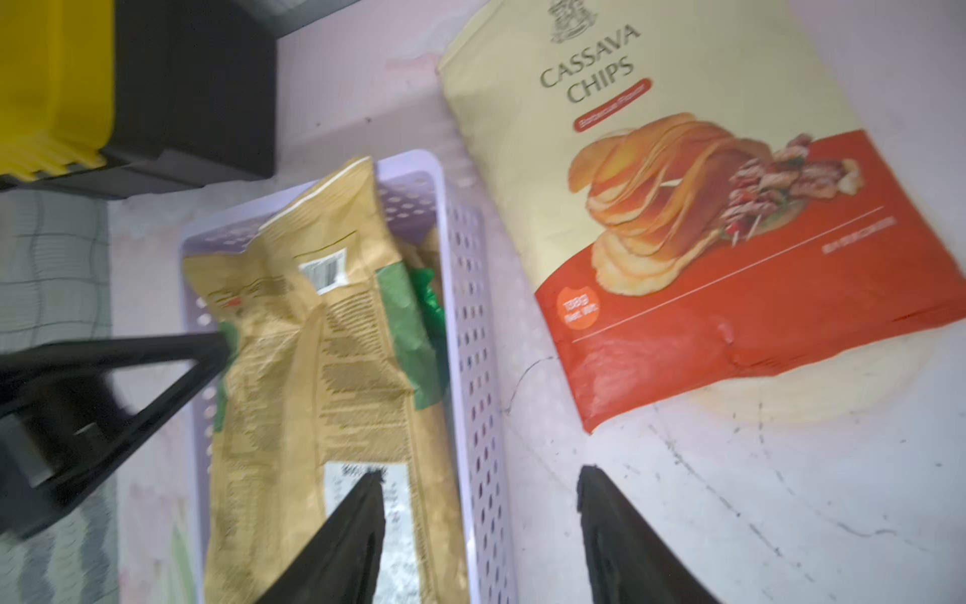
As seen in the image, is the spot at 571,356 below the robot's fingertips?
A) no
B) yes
A)
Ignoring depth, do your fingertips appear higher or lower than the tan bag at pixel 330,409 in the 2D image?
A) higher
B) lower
B)
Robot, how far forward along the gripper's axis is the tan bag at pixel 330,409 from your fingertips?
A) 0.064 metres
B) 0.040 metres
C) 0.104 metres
C)
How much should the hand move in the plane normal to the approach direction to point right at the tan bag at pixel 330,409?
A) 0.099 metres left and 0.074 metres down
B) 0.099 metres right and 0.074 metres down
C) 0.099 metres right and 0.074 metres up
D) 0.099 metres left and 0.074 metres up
A)
